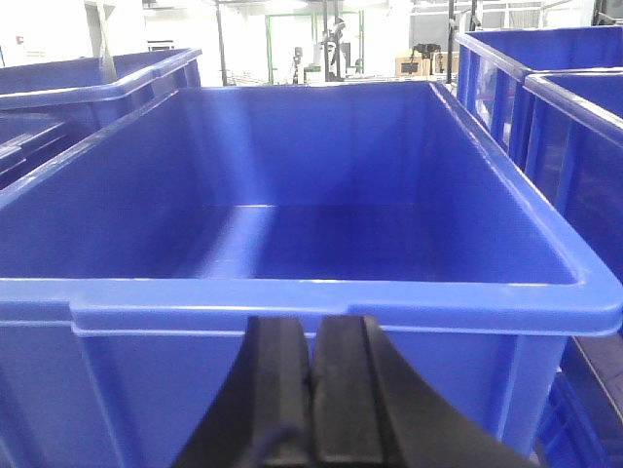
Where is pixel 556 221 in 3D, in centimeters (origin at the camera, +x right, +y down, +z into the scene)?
(13.4, 0.2, 26.5)

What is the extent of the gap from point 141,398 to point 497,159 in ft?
0.934

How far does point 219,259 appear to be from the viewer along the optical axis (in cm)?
56.2

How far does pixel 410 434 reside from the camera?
69 mm

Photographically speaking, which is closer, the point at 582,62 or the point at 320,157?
the point at 320,157

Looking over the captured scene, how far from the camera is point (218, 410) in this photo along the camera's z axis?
0.258 feet

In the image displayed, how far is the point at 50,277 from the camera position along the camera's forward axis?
1.167 feet

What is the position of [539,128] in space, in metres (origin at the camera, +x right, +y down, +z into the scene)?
(0.275, -0.109, 0.582)

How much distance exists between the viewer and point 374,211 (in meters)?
0.669

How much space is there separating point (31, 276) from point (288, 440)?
32.7cm

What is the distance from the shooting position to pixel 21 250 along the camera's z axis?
32.9 cm

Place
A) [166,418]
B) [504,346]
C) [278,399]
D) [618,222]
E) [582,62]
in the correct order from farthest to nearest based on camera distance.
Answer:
[582,62] > [618,222] > [166,418] > [504,346] > [278,399]

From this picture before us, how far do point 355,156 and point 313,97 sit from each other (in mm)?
98

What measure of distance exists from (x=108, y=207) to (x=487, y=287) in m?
0.353

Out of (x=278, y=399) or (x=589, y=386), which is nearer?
(x=278, y=399)

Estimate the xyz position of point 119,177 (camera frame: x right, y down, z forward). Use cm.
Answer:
(-18.5, -4.0, 46.6)

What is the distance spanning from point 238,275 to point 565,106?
386 millimetres

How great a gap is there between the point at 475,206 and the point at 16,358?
0.324 m

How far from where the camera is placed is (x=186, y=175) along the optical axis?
64.2 cm

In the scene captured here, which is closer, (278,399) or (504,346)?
(278,399)

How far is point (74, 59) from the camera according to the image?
87.2 centimetres

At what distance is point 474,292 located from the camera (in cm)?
20.9

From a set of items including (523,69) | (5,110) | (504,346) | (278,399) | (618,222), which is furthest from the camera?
(523,69)
